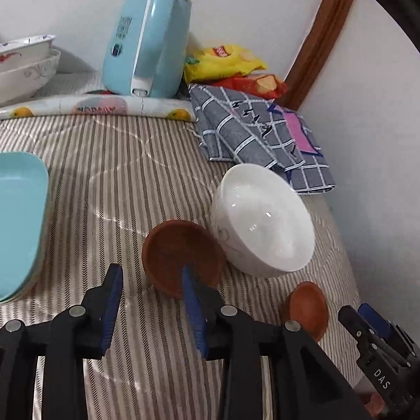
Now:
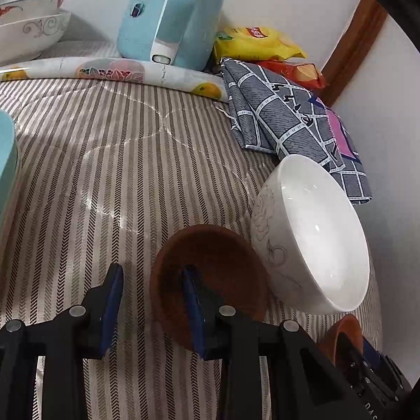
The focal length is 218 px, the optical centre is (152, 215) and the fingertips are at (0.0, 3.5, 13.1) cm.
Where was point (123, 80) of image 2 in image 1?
[111, 113]
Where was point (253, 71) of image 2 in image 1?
[214, 95]
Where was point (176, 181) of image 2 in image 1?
[156, 193]
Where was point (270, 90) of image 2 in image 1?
[227, 111]
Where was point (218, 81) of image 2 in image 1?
[187, 105]
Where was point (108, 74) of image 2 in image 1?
[99, 110]
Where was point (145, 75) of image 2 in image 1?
[128, 108]
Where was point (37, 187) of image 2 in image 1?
[60, 206]
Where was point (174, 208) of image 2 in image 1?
[155, 212]
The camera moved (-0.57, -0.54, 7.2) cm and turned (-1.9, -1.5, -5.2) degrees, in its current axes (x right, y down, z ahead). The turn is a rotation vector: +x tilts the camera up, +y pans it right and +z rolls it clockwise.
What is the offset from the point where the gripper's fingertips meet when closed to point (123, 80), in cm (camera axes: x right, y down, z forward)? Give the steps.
In image 1: (111, 113)
Lens distortion: too large to triangulate
Depth by eye: about 22.4 cm
Right of the camera: about -3.5 cm
Down from the camera: about -16.3 cm
Offset = (right, down, depth) - fingertips = (-3.5, -16.3, 22.4) - (0.0, 3.5, 13.1) = (-3.5, -19.8, 9.3) cm
Between the fingers? no
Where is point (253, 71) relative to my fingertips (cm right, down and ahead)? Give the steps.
In image 1: (214, 95)
Lens distortion: too large to triangulate
Depth by eye: about 20.0 cm
Right of the camera: about 12.1 cm
Down from the camera: about -17.5 cm
Offset = (right, down, depth) - fingertips = (12.1, -17.5, 20.0) - (0.0, 3.5, 13.1) = (12.1, -21.0, 6.9) cm
Between the fingers? no
